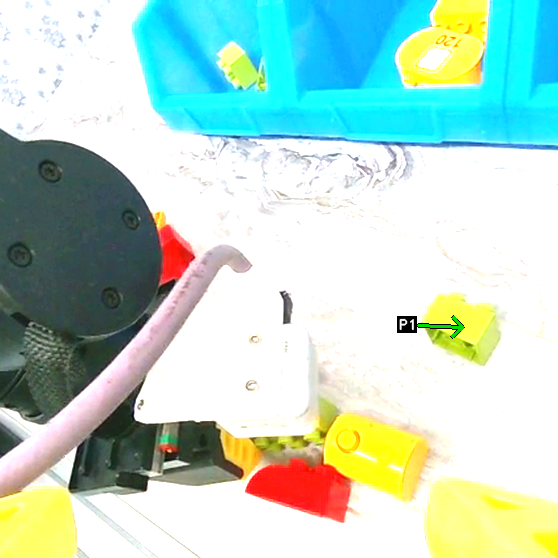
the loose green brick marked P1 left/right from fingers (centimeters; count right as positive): 11.1
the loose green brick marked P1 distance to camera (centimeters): 25.9
